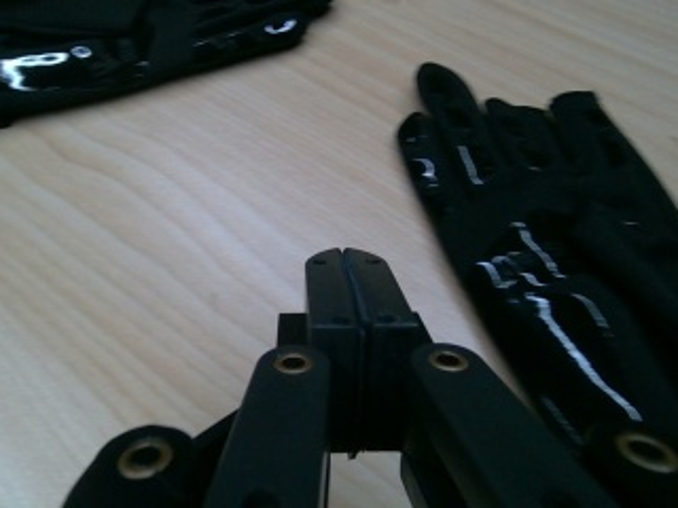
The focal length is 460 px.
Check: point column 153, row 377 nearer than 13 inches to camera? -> Yep
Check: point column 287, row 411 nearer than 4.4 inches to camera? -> Yep
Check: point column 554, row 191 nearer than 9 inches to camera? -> Yep
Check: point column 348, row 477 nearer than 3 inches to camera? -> Nope
